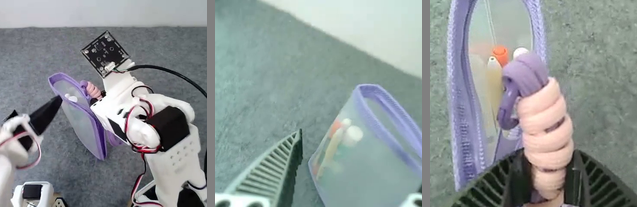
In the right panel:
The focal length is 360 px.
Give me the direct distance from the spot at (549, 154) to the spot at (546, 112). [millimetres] 16 millimetres
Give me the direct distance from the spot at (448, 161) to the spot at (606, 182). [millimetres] 253 millimetres
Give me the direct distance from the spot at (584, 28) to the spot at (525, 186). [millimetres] 289 millimetres
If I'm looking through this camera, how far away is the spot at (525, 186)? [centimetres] 12.6 centimetres
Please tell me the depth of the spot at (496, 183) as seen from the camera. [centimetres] 11.5 centimetres
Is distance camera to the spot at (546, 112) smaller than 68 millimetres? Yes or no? no
